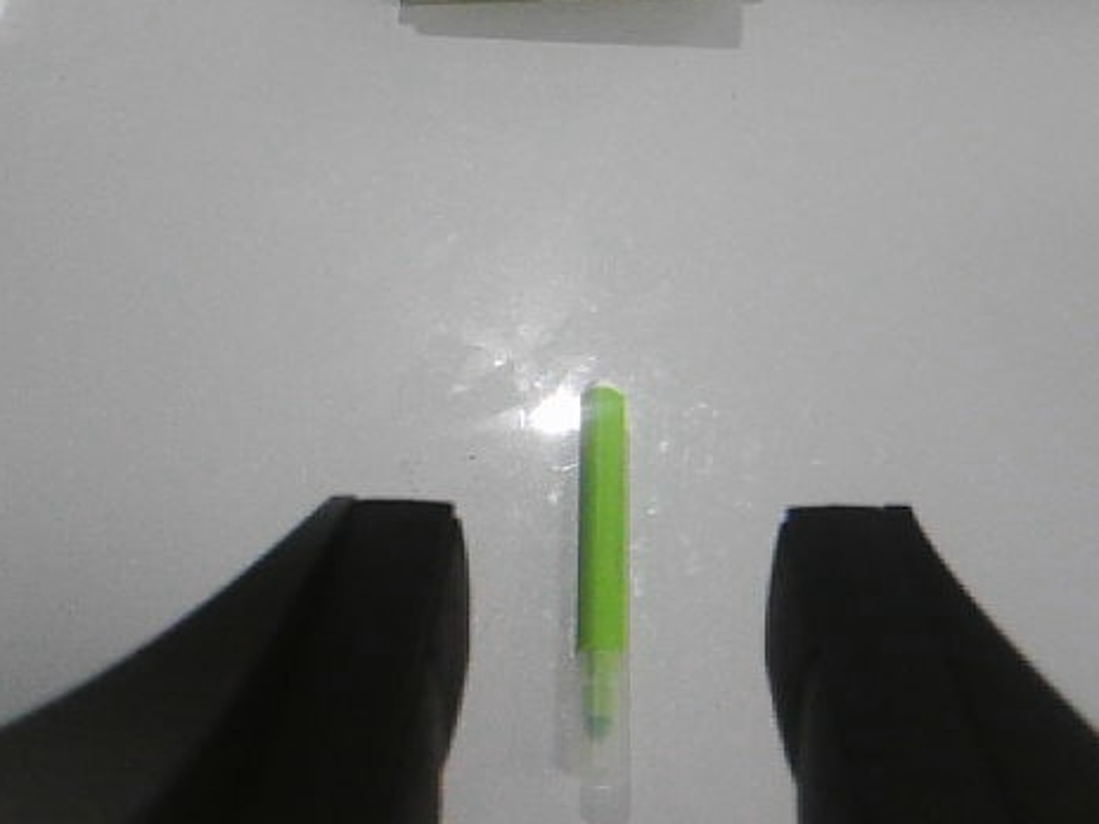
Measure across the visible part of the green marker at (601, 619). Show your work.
Actual size ~ 13.0 cm
Edges: (601, 384), (601, 784)
Apparent size = 784 - 384 = 400 px
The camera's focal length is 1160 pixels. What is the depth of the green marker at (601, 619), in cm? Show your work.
Depth = focal length * actual size / apparent size = 1160 * 13.0 / 400 = 37.7 cm
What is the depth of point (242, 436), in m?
0.421
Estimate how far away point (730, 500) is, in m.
0.397
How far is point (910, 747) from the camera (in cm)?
8.0
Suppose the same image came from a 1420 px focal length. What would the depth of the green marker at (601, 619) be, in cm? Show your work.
Depth = focal length * actual size / apparent size = 1420 * 13.0 / 400 = 46.1 cm
